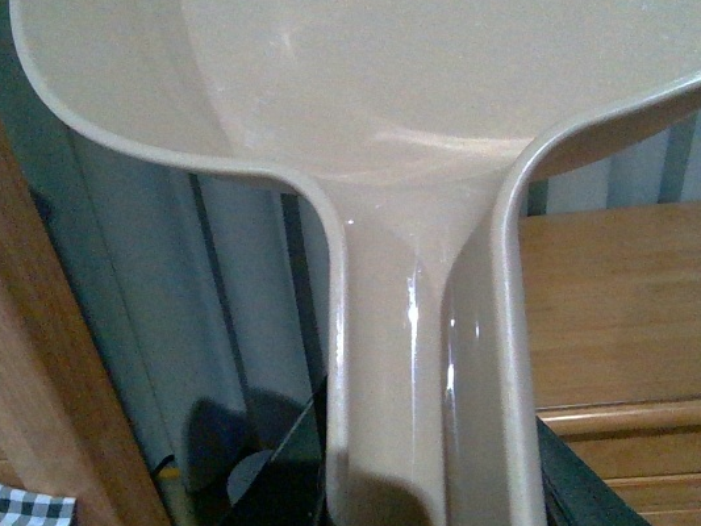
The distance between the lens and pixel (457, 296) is 86 mm.
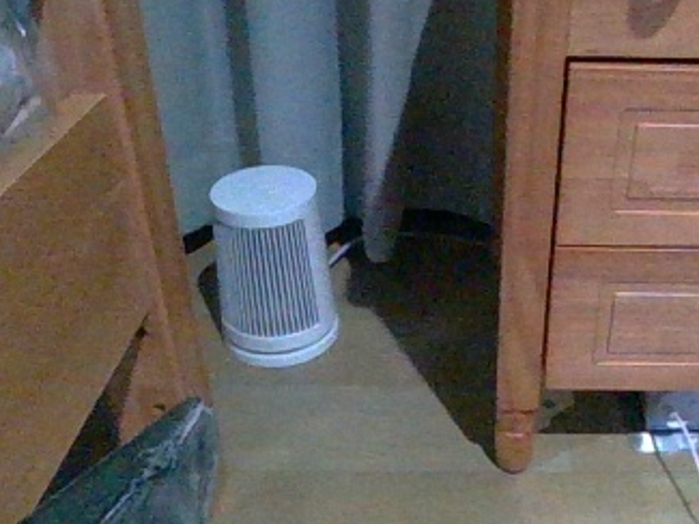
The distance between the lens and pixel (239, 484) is 836 mm.
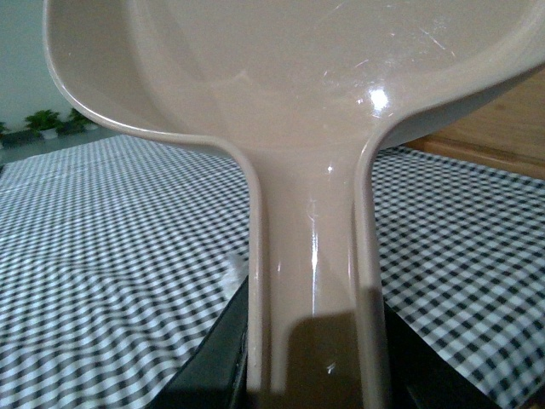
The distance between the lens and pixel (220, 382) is 61 mm.
